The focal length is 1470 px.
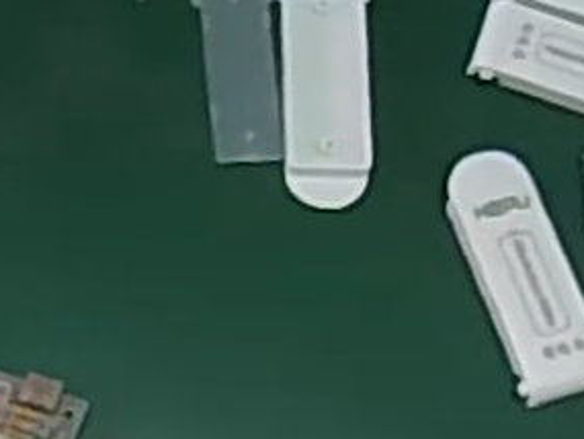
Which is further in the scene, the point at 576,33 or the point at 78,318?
the point at 576,33

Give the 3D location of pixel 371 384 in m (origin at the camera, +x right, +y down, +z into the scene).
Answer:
(0.018, 0.037, 0.335)

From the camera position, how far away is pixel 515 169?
346 millimetres

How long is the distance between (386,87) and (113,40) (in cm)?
6.6

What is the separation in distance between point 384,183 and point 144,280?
0.196ft

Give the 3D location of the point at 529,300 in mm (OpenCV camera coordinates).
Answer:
(53, 18, 335)

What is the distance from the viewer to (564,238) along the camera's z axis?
0.343 metres

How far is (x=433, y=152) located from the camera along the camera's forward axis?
34.5 centimetres

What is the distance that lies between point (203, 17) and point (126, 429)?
102mm

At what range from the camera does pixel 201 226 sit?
1.108ft

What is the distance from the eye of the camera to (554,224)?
344mm

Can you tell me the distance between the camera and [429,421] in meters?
0.333

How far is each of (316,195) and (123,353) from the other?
2.28 inches

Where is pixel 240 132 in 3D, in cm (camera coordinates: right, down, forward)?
(-1.2, -2.0, 34.4)

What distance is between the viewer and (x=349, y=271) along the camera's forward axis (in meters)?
0.339

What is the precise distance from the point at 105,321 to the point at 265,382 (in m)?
0.039

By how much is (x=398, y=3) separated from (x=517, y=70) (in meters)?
0.033

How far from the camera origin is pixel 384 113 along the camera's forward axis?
347 mm

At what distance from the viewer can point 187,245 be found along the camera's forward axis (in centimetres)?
33.6

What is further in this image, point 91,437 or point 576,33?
point 576,33
